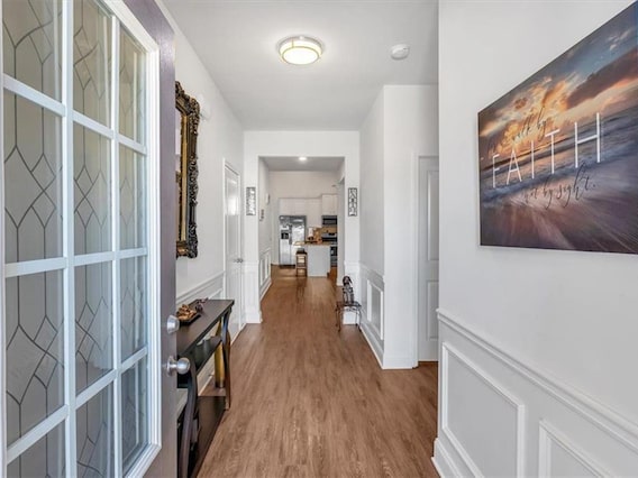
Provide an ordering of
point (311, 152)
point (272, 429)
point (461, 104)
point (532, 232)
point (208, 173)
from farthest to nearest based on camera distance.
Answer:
point (311, 152) → point (208, 173) → point (272, 429) → point (461, 104) → point (532, 232)

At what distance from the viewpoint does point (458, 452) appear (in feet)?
5.42

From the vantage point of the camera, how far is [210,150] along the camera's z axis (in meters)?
3.03

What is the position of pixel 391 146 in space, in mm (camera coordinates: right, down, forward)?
(697, -901, 3247)

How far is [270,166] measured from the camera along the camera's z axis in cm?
728

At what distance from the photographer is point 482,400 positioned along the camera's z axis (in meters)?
1.46

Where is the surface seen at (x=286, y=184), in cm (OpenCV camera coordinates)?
(-103, -172, 1039)

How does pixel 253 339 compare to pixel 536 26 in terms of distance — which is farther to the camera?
pixel 253 339

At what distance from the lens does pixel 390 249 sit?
325 centimetres

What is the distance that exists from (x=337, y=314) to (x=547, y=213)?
11.9 feet

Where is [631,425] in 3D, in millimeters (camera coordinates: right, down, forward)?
(731, 439, 809)

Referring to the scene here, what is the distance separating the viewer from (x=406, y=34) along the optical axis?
7.75 ft

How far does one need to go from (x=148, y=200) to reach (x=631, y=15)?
1299 mm

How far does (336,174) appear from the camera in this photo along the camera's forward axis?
9446 millimetres

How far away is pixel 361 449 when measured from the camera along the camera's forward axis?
2016mm

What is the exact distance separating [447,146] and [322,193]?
339 inches

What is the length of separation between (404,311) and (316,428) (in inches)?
57.7

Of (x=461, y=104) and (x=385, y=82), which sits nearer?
(x=461, y=104)

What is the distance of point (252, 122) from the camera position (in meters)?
4.26

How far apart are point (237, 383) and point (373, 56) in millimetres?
2934

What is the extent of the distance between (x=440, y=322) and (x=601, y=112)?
132 centimetres

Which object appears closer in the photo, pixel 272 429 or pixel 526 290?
pixel 526 290

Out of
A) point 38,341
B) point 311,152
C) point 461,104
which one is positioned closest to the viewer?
point 38,341
